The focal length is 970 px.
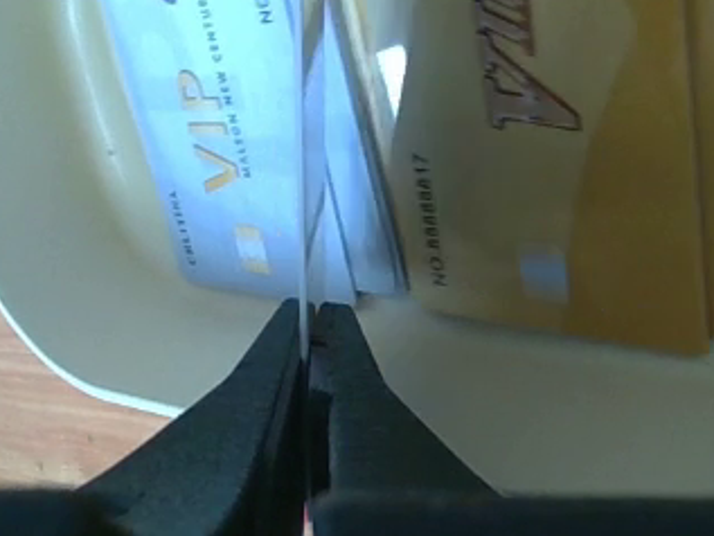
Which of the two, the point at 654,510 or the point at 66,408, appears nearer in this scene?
the point at 654,510

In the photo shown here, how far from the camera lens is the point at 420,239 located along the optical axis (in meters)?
0.172

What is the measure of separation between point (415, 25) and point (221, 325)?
8.2 centimetres

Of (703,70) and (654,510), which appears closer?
(654,510)

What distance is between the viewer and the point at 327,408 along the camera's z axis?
0.099 metres

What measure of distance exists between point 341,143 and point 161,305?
0.063 m

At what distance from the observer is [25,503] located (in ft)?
0.112

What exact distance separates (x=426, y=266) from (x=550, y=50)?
48 mm

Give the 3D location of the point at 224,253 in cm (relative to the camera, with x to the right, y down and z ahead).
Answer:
(-2.8, -0.3, 20.6)

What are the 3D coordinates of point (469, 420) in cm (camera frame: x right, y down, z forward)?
(1.8, 2.5, 16.1)

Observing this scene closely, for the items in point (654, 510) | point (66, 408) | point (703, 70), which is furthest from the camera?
point (66, 408)

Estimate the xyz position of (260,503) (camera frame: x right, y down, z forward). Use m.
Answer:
(-0.007, 0.018, 0.075)

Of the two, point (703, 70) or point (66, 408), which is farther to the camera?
point (66, 408)

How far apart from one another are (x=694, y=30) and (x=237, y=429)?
0.083m

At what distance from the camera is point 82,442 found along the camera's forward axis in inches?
12.47

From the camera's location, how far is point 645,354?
0.503 ft

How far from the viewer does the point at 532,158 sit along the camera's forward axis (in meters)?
0.152

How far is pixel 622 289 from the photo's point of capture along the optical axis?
0.152 metres

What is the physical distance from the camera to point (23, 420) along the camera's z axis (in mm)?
339

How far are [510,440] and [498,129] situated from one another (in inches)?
1.93

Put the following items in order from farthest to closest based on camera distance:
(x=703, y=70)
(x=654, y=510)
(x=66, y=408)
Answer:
(x=66, y=408), (x=703, y=70), (x=654, y=510)

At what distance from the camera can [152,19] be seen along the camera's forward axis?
0.189m

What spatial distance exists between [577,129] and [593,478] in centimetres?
5.2
